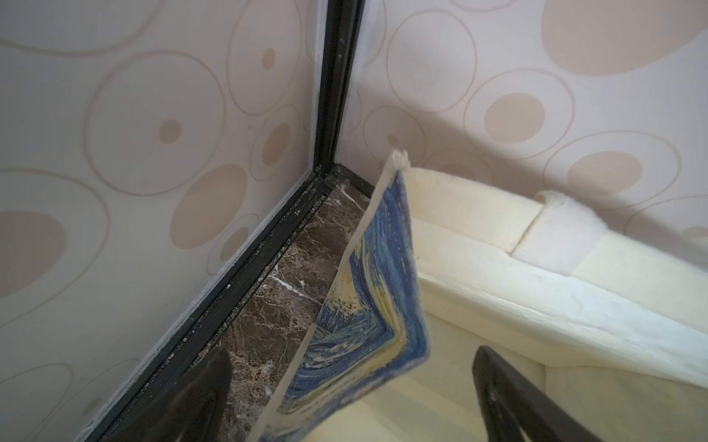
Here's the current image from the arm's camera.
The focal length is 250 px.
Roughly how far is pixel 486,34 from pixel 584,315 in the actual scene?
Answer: It's about 9.4 in.
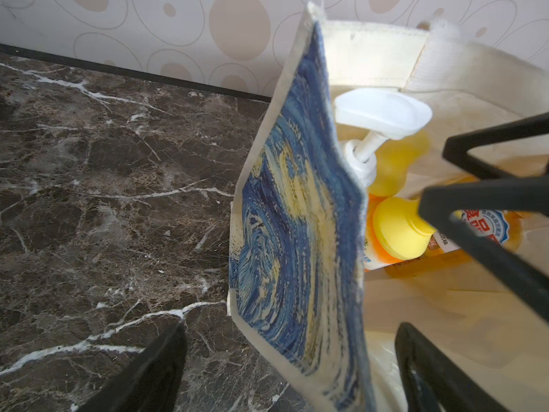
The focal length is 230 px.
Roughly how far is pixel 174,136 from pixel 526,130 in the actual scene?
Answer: It's about 16.7 in.
